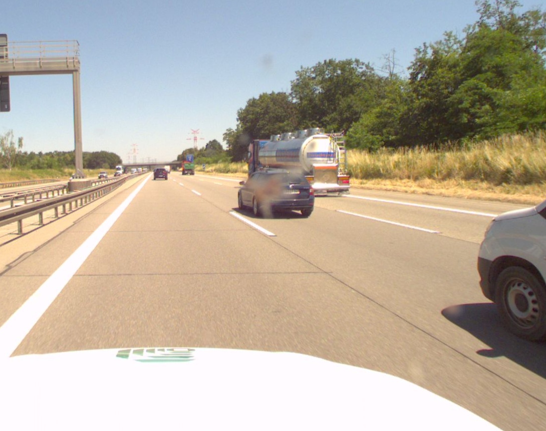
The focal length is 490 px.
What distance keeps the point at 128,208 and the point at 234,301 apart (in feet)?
45.1

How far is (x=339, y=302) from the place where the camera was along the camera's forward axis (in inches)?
232

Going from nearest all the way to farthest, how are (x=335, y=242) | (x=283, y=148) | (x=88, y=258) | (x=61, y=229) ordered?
1. (x=88, y=258)
2. (x=335, y=242)
3. (x=61, y=229)
4. (x=283, y=148)

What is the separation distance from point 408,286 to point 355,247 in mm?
3090

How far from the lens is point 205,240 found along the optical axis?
33.8 feet

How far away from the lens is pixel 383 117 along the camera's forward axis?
6118 cm

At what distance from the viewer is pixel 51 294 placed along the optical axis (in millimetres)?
5629

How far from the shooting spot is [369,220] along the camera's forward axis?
48.2 ft

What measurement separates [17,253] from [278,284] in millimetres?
4969

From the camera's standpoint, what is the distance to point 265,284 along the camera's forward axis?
6.60 meters

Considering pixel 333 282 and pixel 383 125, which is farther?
pixel 383 125

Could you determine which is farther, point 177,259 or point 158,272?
point 177,259

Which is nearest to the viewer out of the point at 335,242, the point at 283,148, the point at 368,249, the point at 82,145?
the point at 368,249

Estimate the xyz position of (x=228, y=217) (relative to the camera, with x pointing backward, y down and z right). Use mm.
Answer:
(-15423, 44, -1474)

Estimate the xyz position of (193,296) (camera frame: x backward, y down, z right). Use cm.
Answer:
(-579, 94, -96)

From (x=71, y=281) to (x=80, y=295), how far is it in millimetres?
732

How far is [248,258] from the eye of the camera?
8489 millimetres

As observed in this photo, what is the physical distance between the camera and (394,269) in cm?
788

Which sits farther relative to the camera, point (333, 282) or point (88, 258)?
point (88, 258)

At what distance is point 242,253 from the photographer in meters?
8.83

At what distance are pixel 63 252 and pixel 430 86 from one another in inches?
1715

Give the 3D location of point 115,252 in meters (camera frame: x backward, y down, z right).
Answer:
(-8.64, 0.69, -2.89)

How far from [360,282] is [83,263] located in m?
4.14
